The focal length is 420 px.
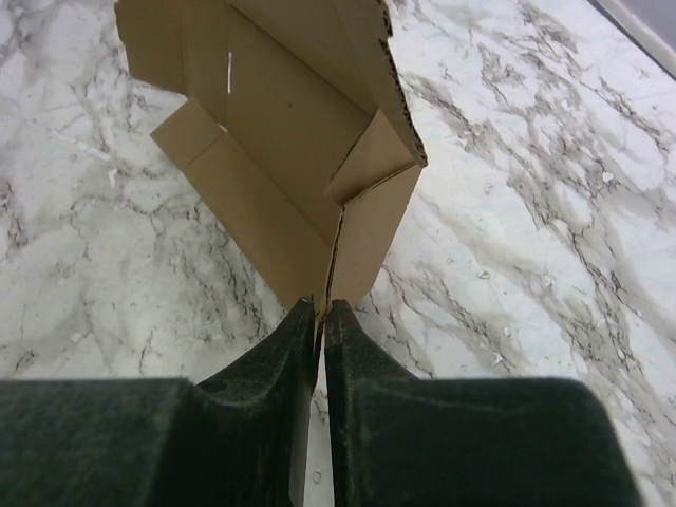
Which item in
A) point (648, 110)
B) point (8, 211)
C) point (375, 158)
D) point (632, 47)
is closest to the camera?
point (375, 158)

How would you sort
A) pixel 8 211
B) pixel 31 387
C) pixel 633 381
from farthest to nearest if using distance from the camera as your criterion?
pixel 8 211
pixel 633 381
pixel 31 387

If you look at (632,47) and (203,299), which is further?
(632,47)

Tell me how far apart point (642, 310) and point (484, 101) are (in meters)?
0.22

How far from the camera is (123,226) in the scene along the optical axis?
29.5 centimetres

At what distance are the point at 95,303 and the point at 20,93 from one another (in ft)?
0.77

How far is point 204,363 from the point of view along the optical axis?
0.811 feet

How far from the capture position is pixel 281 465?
6.5cm

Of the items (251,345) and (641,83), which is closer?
(251,345)

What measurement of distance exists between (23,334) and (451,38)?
17.66 inches

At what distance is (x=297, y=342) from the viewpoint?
0.10m

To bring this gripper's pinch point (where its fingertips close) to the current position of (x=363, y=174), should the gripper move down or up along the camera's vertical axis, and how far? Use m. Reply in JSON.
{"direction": "up", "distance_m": 0.048}

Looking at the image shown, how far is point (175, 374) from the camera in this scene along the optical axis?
0.24 metres

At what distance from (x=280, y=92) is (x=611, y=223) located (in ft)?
0.85

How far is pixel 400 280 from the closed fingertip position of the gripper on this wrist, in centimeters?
14.0

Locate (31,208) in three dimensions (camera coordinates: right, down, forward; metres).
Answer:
(-0.226, -0.034, 0.300)

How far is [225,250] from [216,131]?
3.69 inches

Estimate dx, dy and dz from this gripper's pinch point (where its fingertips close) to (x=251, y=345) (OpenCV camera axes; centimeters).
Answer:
(-4.7, 3.7, 10.5)

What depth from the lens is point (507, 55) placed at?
1.364ft

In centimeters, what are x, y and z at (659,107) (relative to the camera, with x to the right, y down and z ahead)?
(29.9, -13.8, 38.4)

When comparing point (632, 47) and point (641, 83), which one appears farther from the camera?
point (632, 47)

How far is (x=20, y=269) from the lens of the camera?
27.5 cm

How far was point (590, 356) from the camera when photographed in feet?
0.84

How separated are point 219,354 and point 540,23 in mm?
470

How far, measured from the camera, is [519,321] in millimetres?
268

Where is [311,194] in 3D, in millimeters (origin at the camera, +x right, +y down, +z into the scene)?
(-18, -37, 254)

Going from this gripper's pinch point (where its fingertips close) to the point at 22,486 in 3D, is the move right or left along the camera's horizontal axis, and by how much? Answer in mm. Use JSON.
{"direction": "left", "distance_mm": 16}
